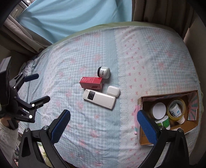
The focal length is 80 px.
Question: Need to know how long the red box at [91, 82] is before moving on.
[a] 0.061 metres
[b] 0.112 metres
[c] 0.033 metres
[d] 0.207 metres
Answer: b

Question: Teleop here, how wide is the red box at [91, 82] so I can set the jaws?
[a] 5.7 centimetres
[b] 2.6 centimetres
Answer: a

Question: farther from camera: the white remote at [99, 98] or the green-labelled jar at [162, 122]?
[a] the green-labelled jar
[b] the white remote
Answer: b

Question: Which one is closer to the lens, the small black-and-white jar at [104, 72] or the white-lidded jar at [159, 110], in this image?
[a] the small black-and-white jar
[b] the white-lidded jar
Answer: b

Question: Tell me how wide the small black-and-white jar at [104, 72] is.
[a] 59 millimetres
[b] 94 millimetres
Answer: a

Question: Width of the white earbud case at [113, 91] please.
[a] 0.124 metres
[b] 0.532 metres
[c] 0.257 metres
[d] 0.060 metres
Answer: d

